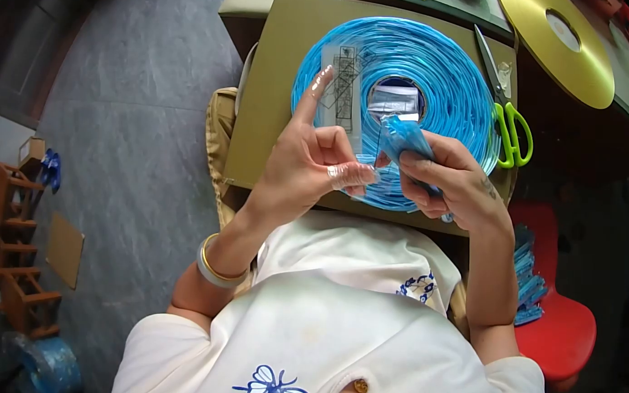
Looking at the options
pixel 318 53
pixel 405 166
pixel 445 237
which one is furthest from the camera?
pixel 445 237

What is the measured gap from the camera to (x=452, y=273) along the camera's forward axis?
0.37 m

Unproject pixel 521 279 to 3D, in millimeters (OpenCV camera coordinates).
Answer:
(478, 196, 490)

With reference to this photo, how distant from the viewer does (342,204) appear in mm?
404

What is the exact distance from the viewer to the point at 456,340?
0.686 ft

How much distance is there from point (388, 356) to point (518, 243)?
57.6cm

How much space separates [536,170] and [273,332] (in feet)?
3.80

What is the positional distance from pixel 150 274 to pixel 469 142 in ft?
3.74

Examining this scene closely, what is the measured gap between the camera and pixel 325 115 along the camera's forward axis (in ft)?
1.17

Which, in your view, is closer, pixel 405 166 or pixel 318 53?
pixel 405 166

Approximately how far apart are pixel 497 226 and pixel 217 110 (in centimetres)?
41.4

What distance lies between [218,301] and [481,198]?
0.940 feet

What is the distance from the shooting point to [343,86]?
1.162ft

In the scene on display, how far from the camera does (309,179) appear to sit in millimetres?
214

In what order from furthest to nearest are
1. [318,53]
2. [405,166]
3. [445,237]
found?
1. [445,237]
2. [318,53]
3. [405,166]

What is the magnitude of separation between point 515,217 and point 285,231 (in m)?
0.98

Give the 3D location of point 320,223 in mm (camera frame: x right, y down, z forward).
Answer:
(8, 38, 397)

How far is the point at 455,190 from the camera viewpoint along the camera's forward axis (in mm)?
200

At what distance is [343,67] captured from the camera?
35.1 centimetres

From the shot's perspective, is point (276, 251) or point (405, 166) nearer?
point (405, 166)

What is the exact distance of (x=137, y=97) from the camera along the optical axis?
42.55 inches

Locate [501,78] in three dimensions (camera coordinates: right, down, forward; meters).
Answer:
(0.327, -0.201, 0.372)
